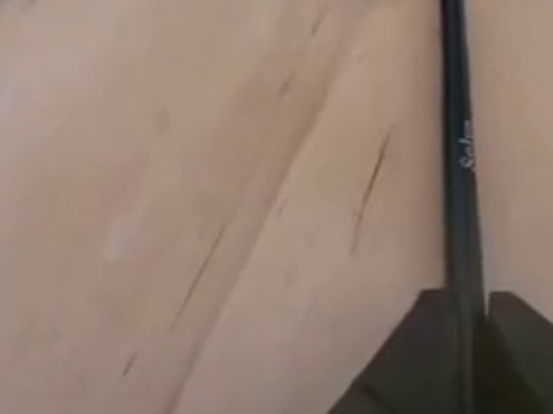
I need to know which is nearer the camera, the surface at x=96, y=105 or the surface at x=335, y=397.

The surface at x=335, y=397

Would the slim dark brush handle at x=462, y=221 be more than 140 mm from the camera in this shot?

No

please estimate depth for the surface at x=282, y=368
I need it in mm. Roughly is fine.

99 mm

